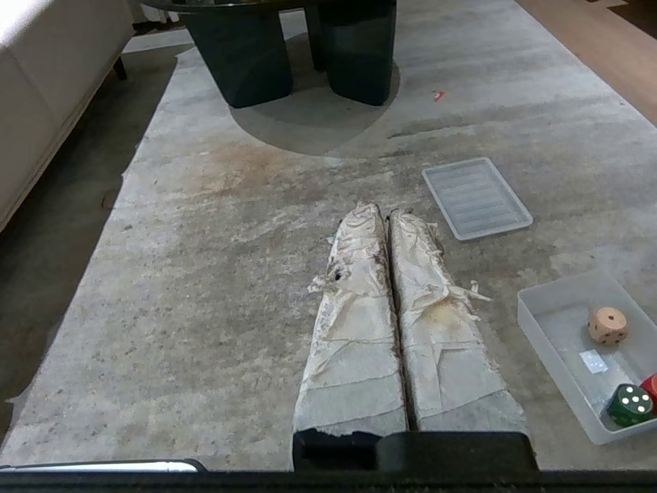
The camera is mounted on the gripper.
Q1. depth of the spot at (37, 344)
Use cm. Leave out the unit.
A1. 95.0

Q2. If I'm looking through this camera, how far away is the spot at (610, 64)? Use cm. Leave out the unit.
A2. 143.3

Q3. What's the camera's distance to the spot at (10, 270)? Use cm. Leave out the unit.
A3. 112.5

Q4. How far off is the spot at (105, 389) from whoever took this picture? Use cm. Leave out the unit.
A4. 85.2

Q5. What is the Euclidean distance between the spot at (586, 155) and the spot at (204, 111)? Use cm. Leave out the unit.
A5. 123.1

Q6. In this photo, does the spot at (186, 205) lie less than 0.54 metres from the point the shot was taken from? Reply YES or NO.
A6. NO

